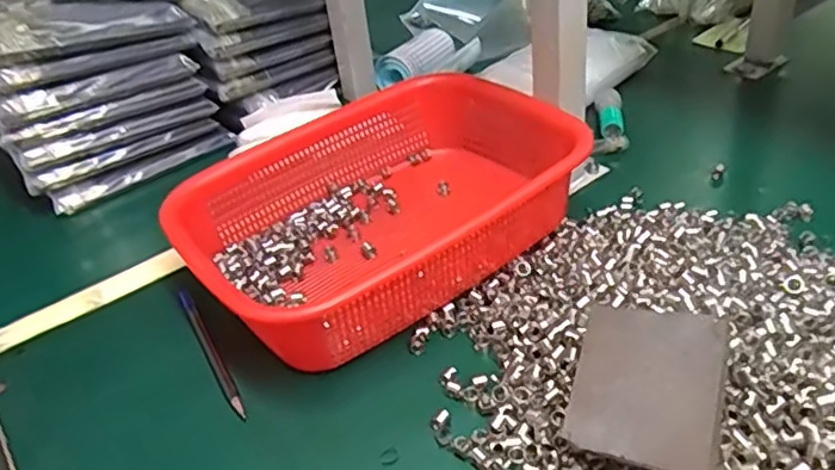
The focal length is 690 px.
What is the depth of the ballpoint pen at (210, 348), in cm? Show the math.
Edges: (180, 290), (245, 420)
Physical size across the view: about 9.8 cm
Apparent size = sqrt((245 - 180)^2 + (420 - 290)^2) = 145 px
Distance = focal length * physical size / apparent size = 690 * 9.8 / 145 = 46.6 cm
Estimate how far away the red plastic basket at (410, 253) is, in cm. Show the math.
Edges: (219, 302), (566, 111)
Physical size across the view: about 29.6 cm
Apparent size = sqrt((566 - 219)^2 + (302 - 111)^2) = 396 px
Distance = focal length * physical size / apparent size = 690 * 29.6 / 396 = 51.6 cm
